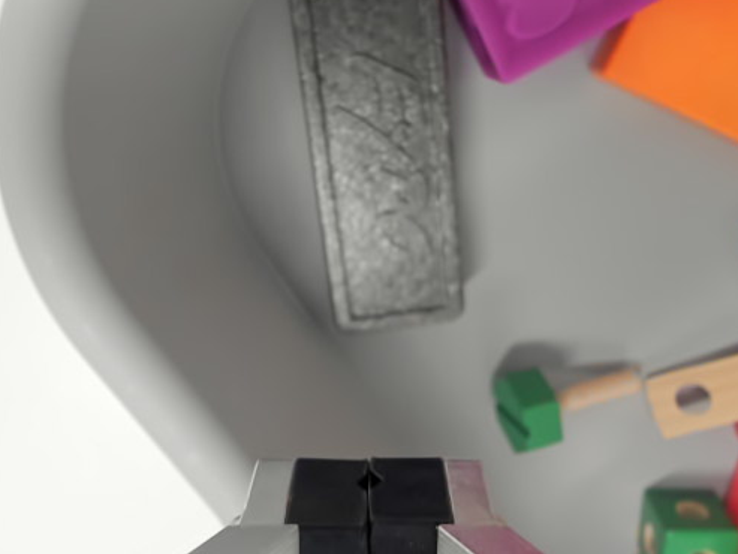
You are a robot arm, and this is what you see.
Calculate the distance from the spot at pixel [702, 343] to the spot at pixel [400, 479].
(A) 12 centimetres (B) 25 centimetres
(B) 25 centimetres

Along the viewing direction, how far away is the spot at pixel [702, 343]?
(A) 148 centimetres (B) 69 centimetres (C) 15 centimetres (D) 32 centimetres
(D) 32 centimetres

How far from the camera would you say the spot at pixel [491, 416] is?
(A) 223 centimetres (B) 118 centimetres (C) 33 centimetres (D) 62 centimetres
(C) 33 centimetres

Measured from the camera, is the spot at pixel [400, 479] farther than the spot at pixel [720, 2]?
(A) No (B) Yes
(A) No

